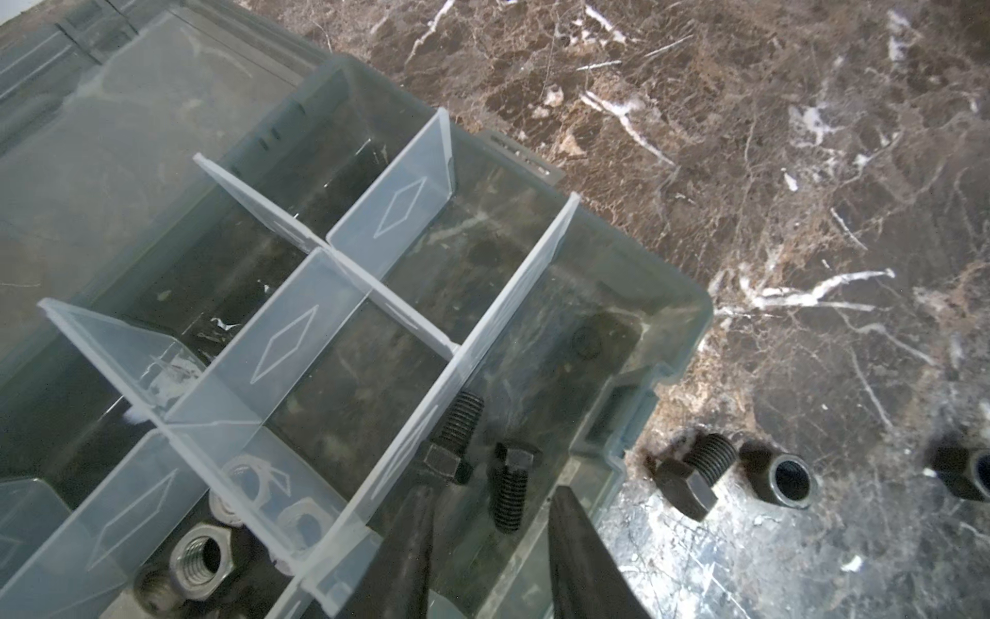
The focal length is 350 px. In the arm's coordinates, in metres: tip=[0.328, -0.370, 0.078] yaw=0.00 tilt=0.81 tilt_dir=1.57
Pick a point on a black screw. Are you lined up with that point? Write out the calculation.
Black screw: pixel (511, 495)
Where the gripper would land if lowered straight down: (490, 479)
Offset right in the picture ≈ 0.008 m
Offset up in the picture ≈ -0.005 m
Picture right, in the arm's axes = (cos(yaw), sin(yaw)) = (cos(0.00), sin(0.00)) = (1.000, 0.000)
Picture up, in the arm's axes = (-sin(yaw), cos(yaw)) = (0.000, 1.000)
Move = offset right * picture right + offset up * picture up = 0.008 * (1.000, 0.000) + (-0.005) * (0.000, 1.000) = (0.008, -0.005) m
Goal = tip + move = (0.328, -0.370) + (0.008, -0.005) = (0.336, -0.375) m
Distance to move = sqrt(0.008^2 + (-0.005)^2) = 0.009 m
Lined up (within 0.02 m)? 0.009 < 0.02, so yes
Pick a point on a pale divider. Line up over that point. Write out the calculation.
Pale divider: pixel (514, 289)
Where the gripper would land if lowered straight down: (490, 479)
Offset right in the picture ≈ 0.009 m
Offset up in the picture ≈ 0.064 m
Picture right, in the arm's axes = (cos(yaw), sin(yaw)) = (cos(0.00), sin(0.00)) = (1.000, 0.000)
Picture up, in the arm's axes = (-sin(yaw), cos(yaw)) = (0.000, 1.000)
Move = offset right * picture right + offset up * picture up = 0.009 * (1.000, 0.000) + 0.064 * (0.000, 1.000) = (0.009, 0.064) m
Goal = tip + move = (0.328, -0.370) + (0.009, 0.064) = (0.337, -0.306) m
Distance to move = sqrt(0.009^2 + 0.064^2) = 0.065 m
Lined up to begin with (within 0.02 m)? 0.065 >= 0.02, so no
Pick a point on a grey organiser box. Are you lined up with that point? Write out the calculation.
Grey organiser box: pixel (683, 315)
Where the gripper would land if lowered straight down: (490, 479)
Offset right in the picture ≈ 0.077 m
Offset up in the picture ≈ 0.059 m
Picture right, in the arm's axes = (cos(yaw), sin(yaw)) = (cos(0.00), sin(0.00)) = (1.000, 0.000)
Picture up, in the arm's axes = (-sin(yaw), cos(yaw)) = (0.000, 1.000)
Move = offset right * picture right + offset up * picture up = 0.077 * (1.000, 0.000) + 0.059 * (0.000, 1.000) = (0.077, 0.059) m
Goal = tip + move = (0.328, -0.370) + (0.077, 0.059) = (0.405, -0.311) m
Distance to move = sqrt(0.077^2 + 0.059^2) = 0.097 m
Lined up (within 0.02 m)? 0.097 >= 0.02, so no
